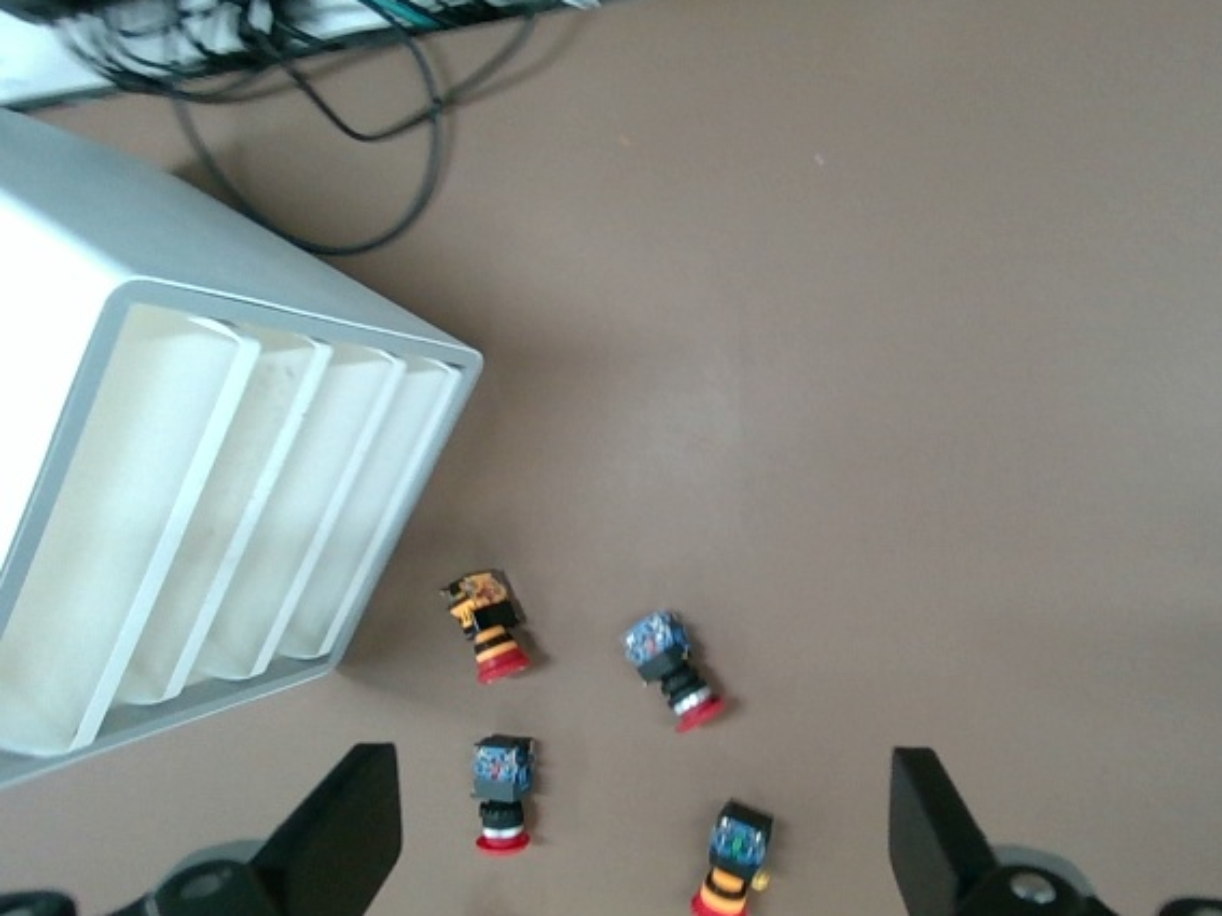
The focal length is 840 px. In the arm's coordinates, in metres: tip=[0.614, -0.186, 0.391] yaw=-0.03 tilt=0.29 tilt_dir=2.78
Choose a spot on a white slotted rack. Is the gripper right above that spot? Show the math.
White slotted rack: at (195, 514)
Going straight down, the gripper lands at: (849, 574)
Offset right in the picture ≈ -0.330 m
Offset up in the picture ≈ 0.051 m
Picture right, in the arm's axes = (cos(yaw), sin(yaw)) = (cos(-0.03), sin(-0.03)) = (1.000, -0.030)
Picture up, in the arm's axes = (-sin(yaw), cos(yaw)) = (0.030, 1.000)
Move = offset right * picture right + offset up * picture up = -0.330 * (1.000, -0.030) + 0.051 * (0.030, 1.000) = (-0.328, 0.061) m
Target = tip + move = (0.614, -0.186) + (-0.328, 0.061) = (0.286, -0.125) m
Length of the move = sqrt((-0.328)^2 + 0.061^2) = 0.334 m
Lined up (within 0.02 m)? 0.334 >= 0.02, so no
